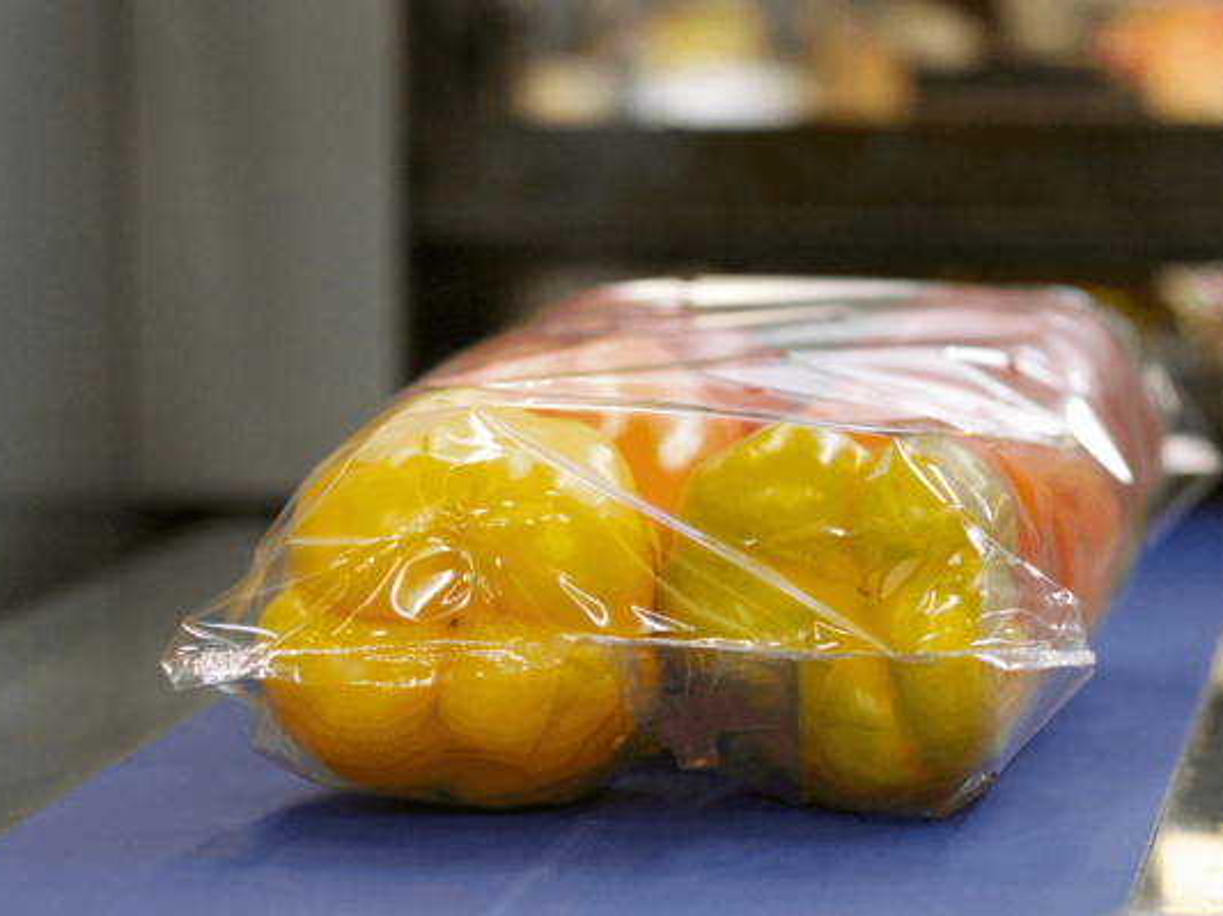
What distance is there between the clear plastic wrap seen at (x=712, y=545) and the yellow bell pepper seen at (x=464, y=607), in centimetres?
Roughly 4.8 cm

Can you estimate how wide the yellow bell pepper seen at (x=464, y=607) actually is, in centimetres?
Roughly 7.6 cm

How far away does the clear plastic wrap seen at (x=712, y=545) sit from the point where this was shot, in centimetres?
Roughly 60.1 cm

